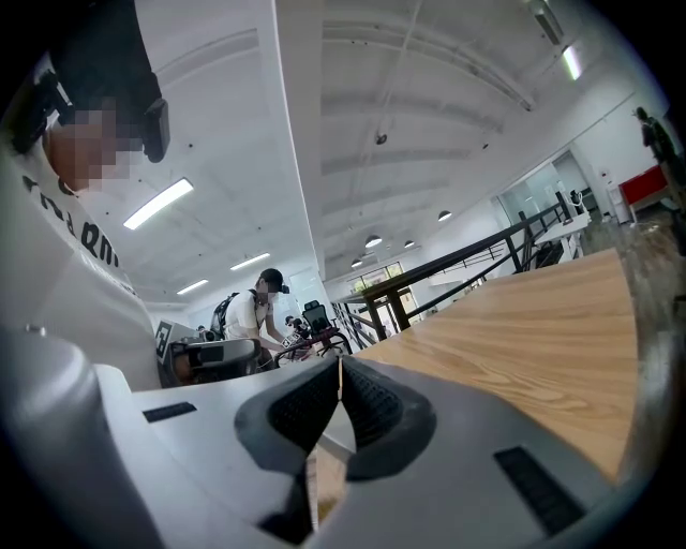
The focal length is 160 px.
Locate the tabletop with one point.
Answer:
[515,332]

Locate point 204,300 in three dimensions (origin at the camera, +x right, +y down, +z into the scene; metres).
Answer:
(-5.234, 0.935, 5.015)

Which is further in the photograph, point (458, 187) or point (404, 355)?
point (458, 187)

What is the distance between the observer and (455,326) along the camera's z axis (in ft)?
1.778

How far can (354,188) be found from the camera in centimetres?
411.8

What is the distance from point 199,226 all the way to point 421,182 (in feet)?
22.045

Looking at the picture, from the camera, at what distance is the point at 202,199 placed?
2447 millimetres

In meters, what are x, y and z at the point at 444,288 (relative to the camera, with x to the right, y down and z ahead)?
(5.568, 0.697, 7.925)

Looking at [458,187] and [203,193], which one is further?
[458,187]

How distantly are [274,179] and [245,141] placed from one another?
42.04 inches

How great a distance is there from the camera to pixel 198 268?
473.1 centimetres

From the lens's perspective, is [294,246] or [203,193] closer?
[203,193]

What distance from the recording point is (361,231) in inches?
247.85

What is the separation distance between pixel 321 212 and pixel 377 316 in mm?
1701

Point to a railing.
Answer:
(472, 258)

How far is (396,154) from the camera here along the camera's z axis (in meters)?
3.281

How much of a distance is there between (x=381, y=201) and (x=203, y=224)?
5214mm

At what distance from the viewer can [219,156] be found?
1.829m

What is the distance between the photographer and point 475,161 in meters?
3.824
